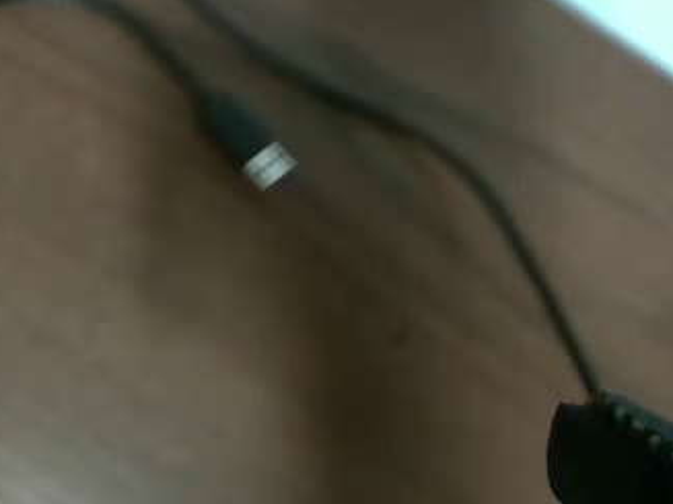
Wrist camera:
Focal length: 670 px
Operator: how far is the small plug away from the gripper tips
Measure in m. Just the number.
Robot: 0.176
